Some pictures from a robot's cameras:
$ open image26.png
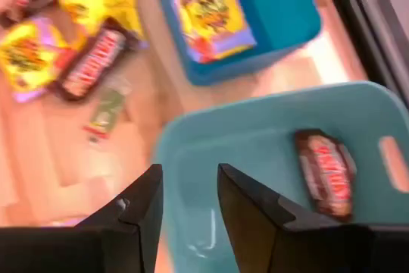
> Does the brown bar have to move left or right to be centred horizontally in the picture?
left
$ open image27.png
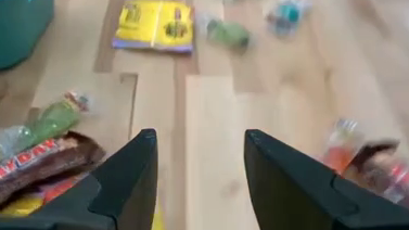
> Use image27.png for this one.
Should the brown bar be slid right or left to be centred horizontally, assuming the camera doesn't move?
right
